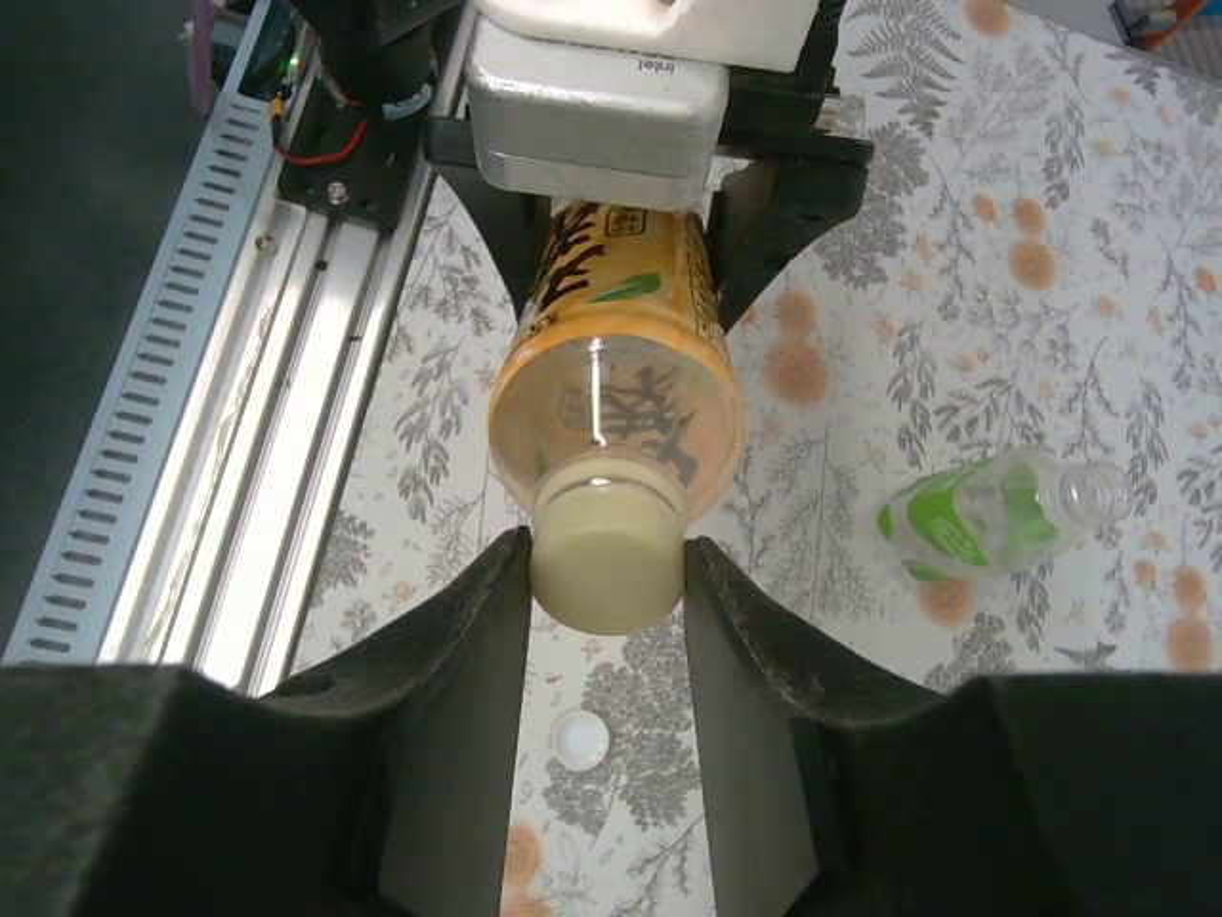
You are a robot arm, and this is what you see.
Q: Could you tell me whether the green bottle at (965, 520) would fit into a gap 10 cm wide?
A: yes
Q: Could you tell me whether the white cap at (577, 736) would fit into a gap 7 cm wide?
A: yes
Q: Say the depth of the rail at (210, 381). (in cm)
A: It's roughly 41 cm from the lens.
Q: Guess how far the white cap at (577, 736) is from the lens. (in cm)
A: 42 cm from the camera.
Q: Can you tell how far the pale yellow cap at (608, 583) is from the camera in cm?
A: Estimated at 14 cm.
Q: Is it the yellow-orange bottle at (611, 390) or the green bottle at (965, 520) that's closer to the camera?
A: That would be the yellow-orange bottle.
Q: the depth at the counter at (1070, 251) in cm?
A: Approximately 57 cm.
